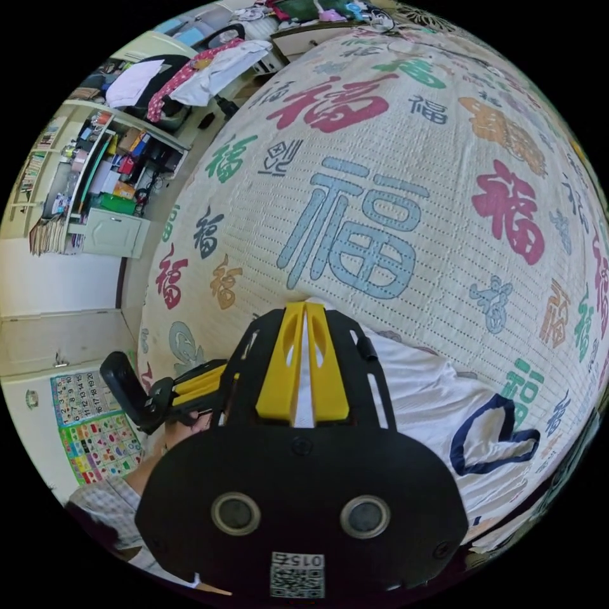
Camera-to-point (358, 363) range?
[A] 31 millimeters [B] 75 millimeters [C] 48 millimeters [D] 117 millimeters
B
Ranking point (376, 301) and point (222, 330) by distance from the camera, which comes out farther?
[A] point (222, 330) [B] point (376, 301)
A
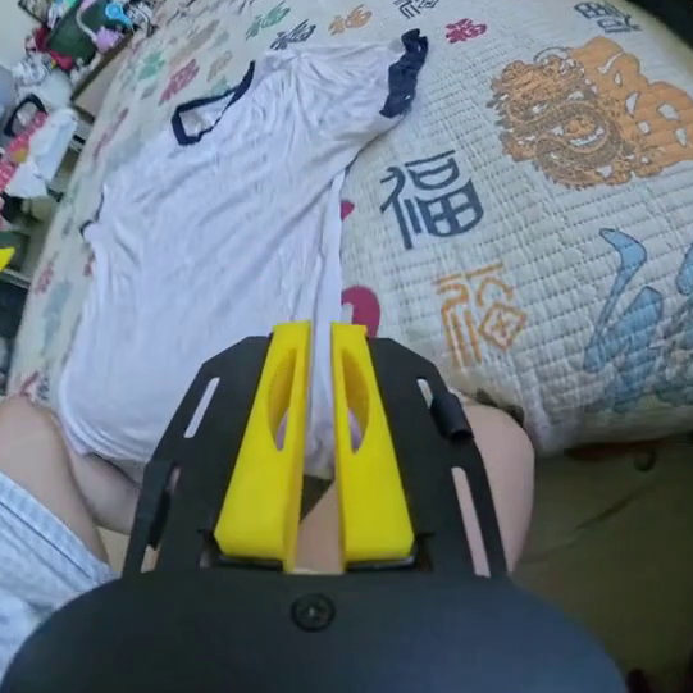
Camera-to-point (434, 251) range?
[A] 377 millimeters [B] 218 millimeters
B
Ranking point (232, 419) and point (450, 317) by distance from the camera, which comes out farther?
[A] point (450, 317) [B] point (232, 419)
A
